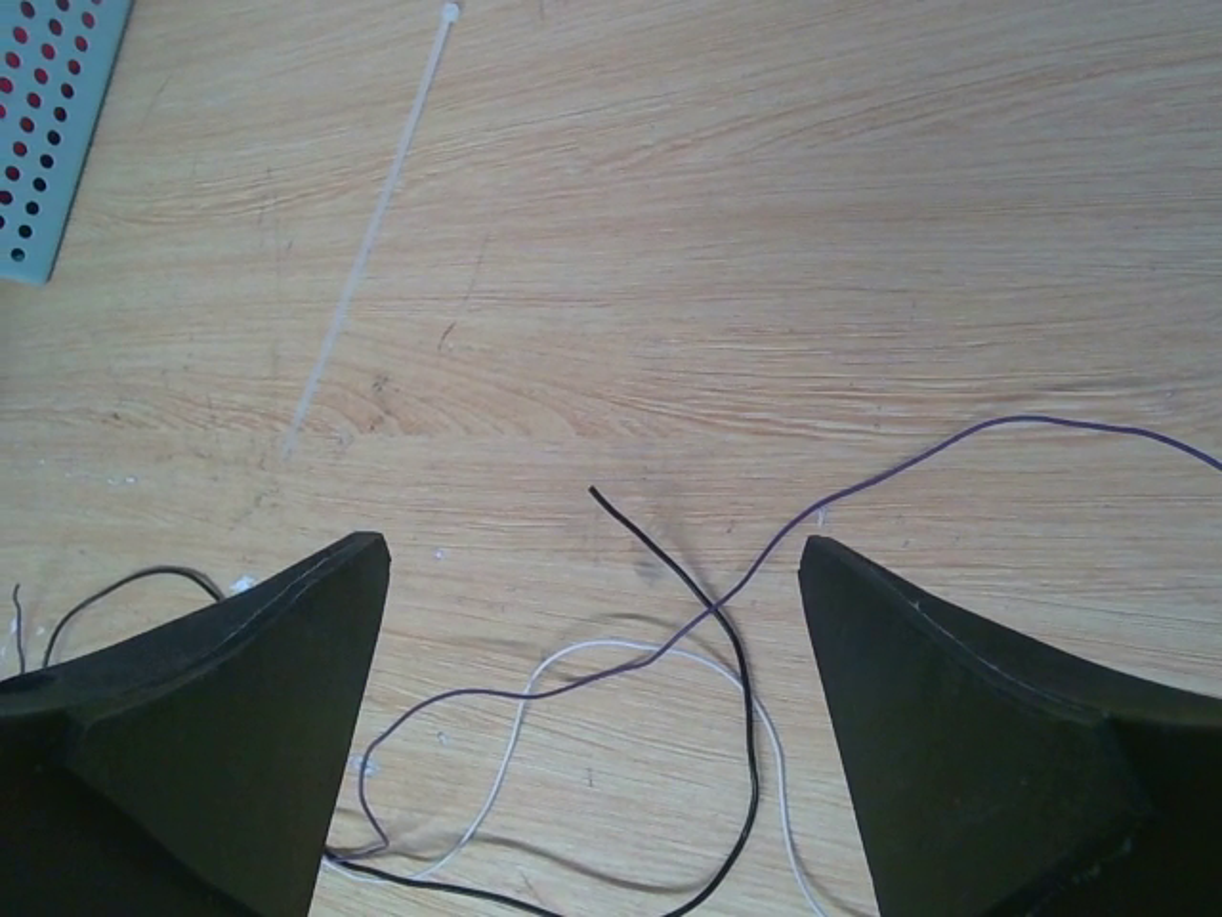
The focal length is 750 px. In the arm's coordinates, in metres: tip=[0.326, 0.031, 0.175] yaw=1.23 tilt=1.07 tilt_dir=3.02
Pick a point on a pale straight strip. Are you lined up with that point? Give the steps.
Pale straight strip: at (384, 205)
Where the gripper would land if lowered straight down: (760, 565)
Offset right in the picture ≈ -0.183 m
Offset up in the picture ≈ 0.184 m
Picture right, in the arm's axes = (cos(yaw), sin(yaw)) = (cos(1.23), sin(1.23)) = (0.334, 0.942)
Picture up, in the arm's axes = (-sin(yaw), cos(yaw)) = (-0.942, 0.334)
Move = offset right × picture right + offset up × picture up = -0.183 × (0.334, 0.942) + 0.184 × (-0.942, 0.334) = (-0.234, -0.111) m
Target = tip + move = (0.326, 0.031) + (-0.234, -0.111) = (0.092, -0.080) m
Distance to move = √((-0.234)² + (-0.111)²) = 0.259 m
Lined up (within 0.02 m)? 0.259 ≥ 0.02, so no
